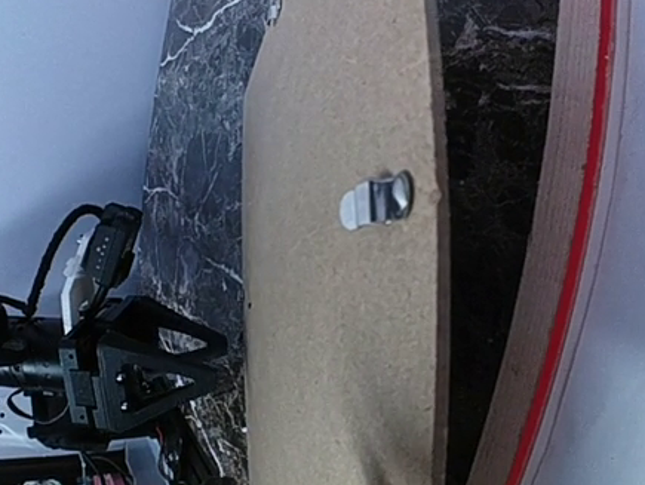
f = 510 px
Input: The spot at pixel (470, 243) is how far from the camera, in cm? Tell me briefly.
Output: The range from the camera to the spot at pixel (470, 243) is 19.2 cm.
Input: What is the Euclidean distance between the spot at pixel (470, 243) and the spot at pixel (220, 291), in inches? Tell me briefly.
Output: From the spot at pixel (470, 243) to the spot at pixel (220, 291) it is 10.2 in.
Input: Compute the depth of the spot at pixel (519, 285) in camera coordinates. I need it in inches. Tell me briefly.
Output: Measured from the camera, the spot at pixel (519, 285) is 6.8 in away.
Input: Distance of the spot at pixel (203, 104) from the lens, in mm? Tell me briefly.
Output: The distance between the lens and the spot at pixel (203, 104) is 452 mm.
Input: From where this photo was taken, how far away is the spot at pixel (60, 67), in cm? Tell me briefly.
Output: The spot at pixel (60, 67) has a depth from the camera of 57.3 cm.
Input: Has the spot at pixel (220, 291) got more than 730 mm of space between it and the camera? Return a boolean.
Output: False
